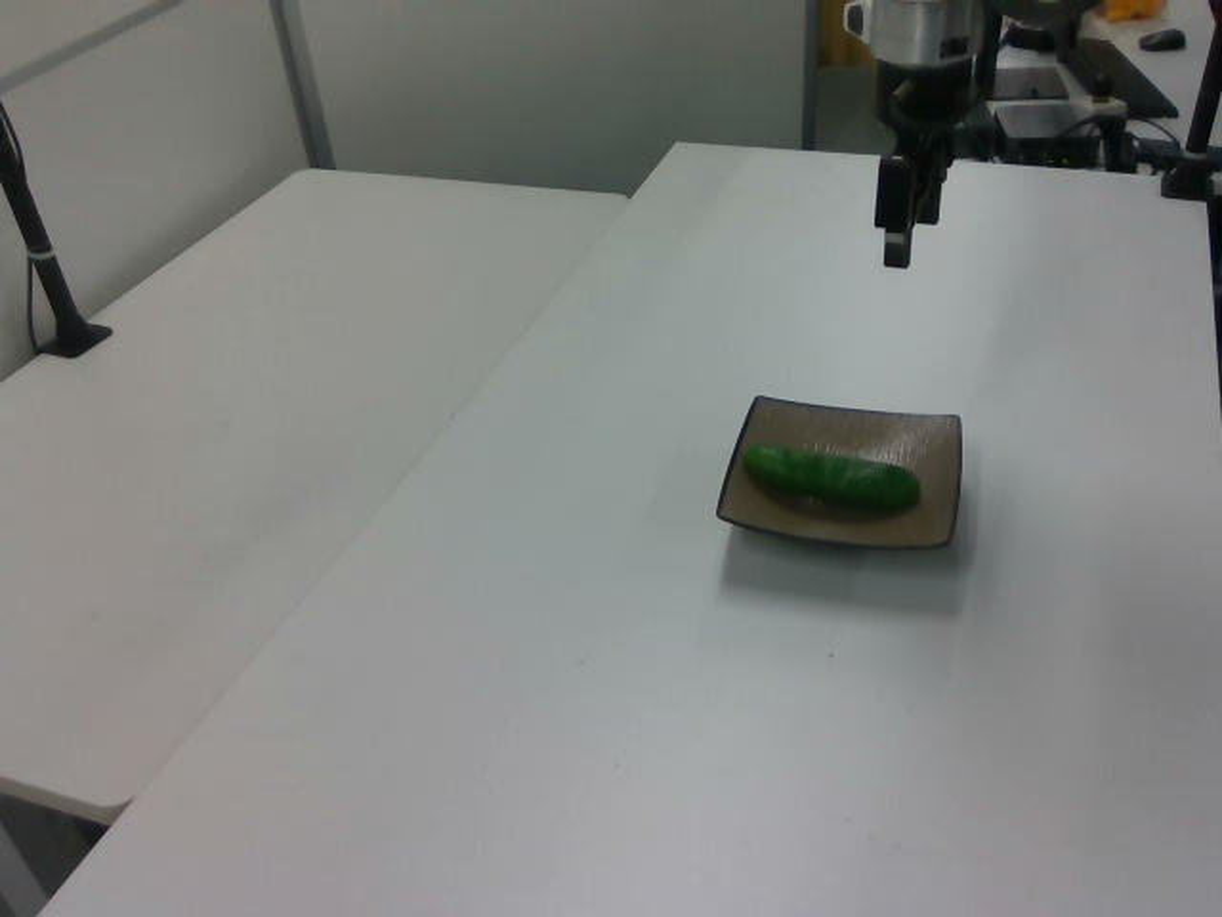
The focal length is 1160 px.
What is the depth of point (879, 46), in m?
0.922
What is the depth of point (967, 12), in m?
0.886
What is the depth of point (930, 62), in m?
0.903
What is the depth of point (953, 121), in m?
0.942
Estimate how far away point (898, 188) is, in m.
0.948
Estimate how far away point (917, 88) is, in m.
0.925
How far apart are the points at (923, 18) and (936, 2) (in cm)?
1.4
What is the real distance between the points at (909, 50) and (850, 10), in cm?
10.1
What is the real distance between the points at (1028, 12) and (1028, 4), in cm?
0.9
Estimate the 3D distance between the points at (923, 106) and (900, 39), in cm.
5.7
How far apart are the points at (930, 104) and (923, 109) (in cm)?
0.7
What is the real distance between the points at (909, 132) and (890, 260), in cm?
10.8
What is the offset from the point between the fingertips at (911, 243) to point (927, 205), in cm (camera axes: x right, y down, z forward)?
1.9, -3.8, 2.0
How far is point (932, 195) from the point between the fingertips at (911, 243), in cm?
5.2
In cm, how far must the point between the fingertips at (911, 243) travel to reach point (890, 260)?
5.7
